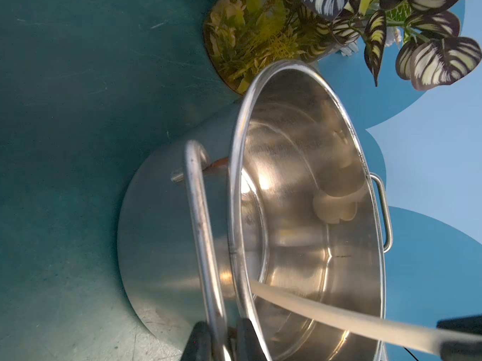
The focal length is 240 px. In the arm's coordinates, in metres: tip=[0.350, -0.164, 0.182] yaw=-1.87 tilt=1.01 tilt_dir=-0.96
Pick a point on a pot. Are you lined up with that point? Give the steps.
Pot: at (294, 134)
Where the gripper would land if lowered straight down: (224, 314)
Offset right in the image ≈ 0.162 m
Offset up in the image ≈ 0.144 m
Image right, in the arm's axes = (cos(yaw), sin(yaw)) = (cos(-1.87), sin(-1.87)) = (-0.295, -0.956)
Image up, in the arm's axes = (-sin(yaw), cos(yaw)) = (0.956, -0.295)
Move = offset right * image right + offset up * image up = 0.162 * (-0.295, -0.956) + 0.144 * (0.956, -0.295) = (0.090, -0.197) m
Goal = tip + move = (0.350, -0.164) + (0.090, -0.197) = (0.440, -0.361) m
Length of the move = sqrt(0.090^2 + (-0.197)^2) = 0.217 m
Lined up (within 0.02 m)? 0.217 >= 0.02, so no
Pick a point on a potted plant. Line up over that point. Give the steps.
Potted plant: at (299, 11)
Where the gripper would land if lowered straight down: (224, 314)
Offset right in the image ≈ 0.147 m
Offset up in the image ≈ 0.281 m
Image right, in the arm's axes = (cos(yaw), sin(yaw)) = (cos(-1.87), sin(-1.87)) = (-0.295, -0.956)
Image up, in the arm's axes = (-sin(yaw), cos(yaw)) = (0.956, -0.295)
Move = offset right * image right + offset up * image up = 0.147 * (-0.295, -0.956) + 0.281 * (0.956, -0.295) = (0.225, -0.223) m
Goal = tip + move = (0.350, -0.164) + (0.225, -0.223) = (0.575, -0.387) m
Length of the move = sqrt(0.225^2 + (-0.223)^2) = 0.317 m
Already lined up (within 0.02 m)? 0.317 >= 0.02, so no
